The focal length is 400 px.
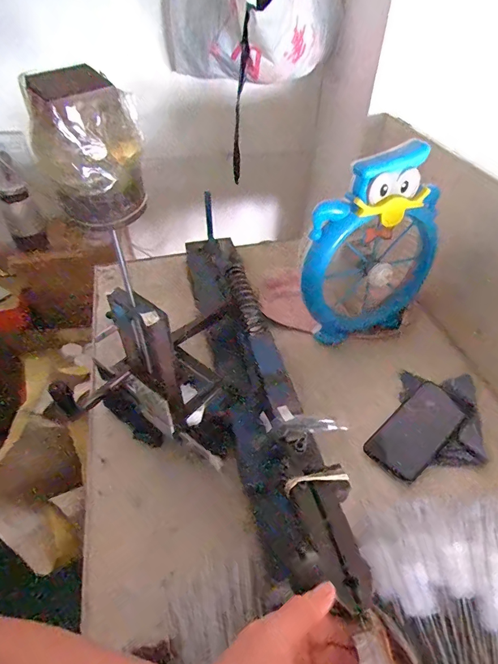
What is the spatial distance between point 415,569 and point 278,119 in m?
1.036

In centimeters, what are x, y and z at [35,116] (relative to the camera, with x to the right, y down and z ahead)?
(-11.7, -11.9, 22.1)

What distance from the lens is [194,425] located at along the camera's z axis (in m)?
0.516

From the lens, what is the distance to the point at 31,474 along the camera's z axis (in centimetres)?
62.0

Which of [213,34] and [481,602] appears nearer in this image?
[481,602]

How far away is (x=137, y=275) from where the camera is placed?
2.690ft

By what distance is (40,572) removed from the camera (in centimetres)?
54.5

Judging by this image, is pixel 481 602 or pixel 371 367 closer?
pixel 481 602

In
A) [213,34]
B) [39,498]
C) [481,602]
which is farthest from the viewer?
[213,34]

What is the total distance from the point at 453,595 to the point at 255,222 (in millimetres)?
1126

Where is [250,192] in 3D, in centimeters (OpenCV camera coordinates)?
(0.4, -41.9, 119.9)

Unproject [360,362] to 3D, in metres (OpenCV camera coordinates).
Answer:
(0.185, 0.051, 0.666)

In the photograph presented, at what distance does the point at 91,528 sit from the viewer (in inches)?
19.84

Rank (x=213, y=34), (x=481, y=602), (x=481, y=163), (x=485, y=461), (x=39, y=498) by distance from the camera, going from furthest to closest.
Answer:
(x=481, y=163) → (x=213, y=34) → (x=39, y=498) → (x=485, y=461) → (x=481, y=602)

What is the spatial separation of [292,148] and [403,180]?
701 mm

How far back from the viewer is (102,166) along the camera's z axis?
0.801ft

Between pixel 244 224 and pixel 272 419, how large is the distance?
0.974 meters

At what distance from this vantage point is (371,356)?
26.74 inches

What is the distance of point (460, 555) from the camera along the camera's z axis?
359 millimetres

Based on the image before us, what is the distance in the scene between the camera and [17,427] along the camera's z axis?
62.9 centimetres

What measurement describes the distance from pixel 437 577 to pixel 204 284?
23.54 inches

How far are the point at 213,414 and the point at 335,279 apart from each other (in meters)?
0.289

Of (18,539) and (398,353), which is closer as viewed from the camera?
(18,539)
